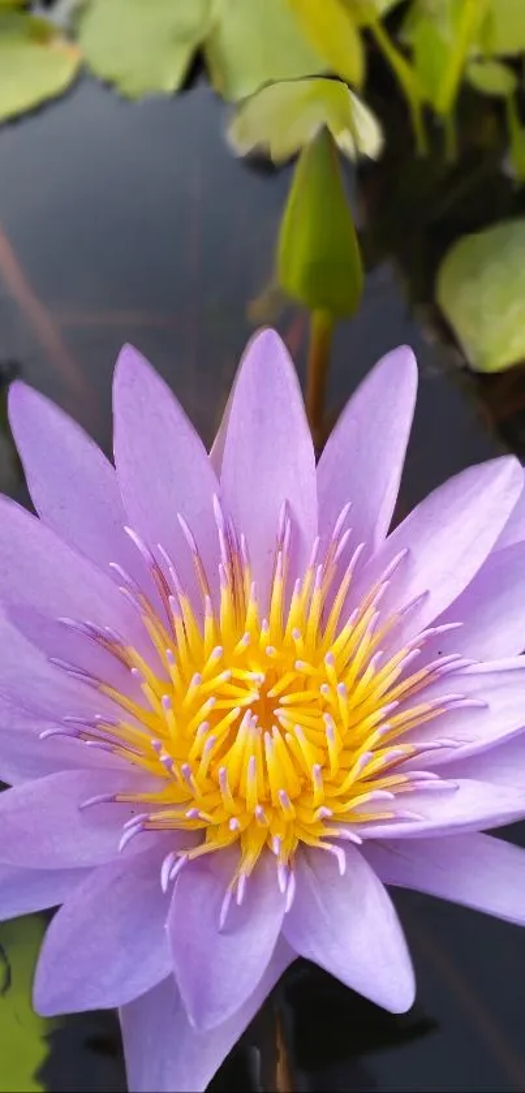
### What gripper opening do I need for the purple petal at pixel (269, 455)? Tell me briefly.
Maybe 1.6 cm.

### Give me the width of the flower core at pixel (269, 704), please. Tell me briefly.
Around 6.6 cm, I'd say.

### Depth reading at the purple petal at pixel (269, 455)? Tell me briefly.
Depth: 28.2 cm.

